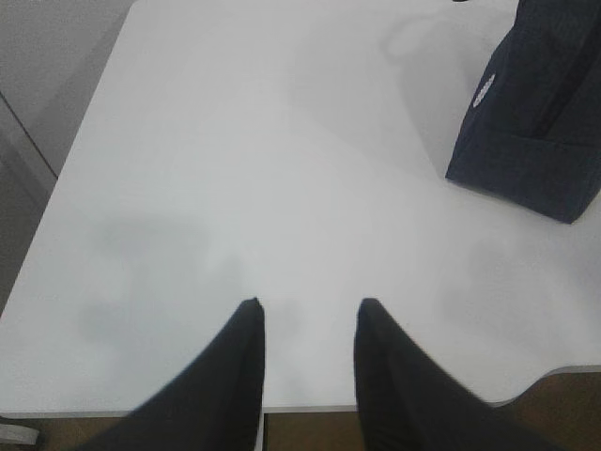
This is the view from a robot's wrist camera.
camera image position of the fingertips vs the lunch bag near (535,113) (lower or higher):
lower
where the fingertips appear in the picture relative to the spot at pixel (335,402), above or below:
above
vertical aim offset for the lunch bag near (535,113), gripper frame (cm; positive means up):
+3.1
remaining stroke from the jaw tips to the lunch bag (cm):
17.9
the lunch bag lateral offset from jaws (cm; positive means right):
+13.5
